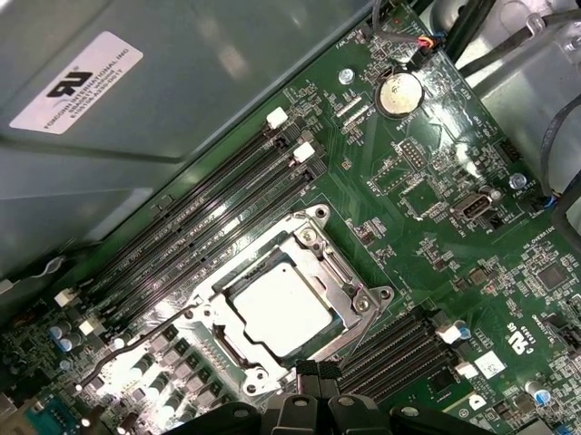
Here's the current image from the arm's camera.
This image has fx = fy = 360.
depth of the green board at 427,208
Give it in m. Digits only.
0.19
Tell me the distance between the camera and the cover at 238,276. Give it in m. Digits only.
0.20
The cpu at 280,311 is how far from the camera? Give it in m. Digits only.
0.19
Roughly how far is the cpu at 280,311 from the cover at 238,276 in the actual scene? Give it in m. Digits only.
0.03
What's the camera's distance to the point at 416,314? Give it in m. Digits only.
0.19
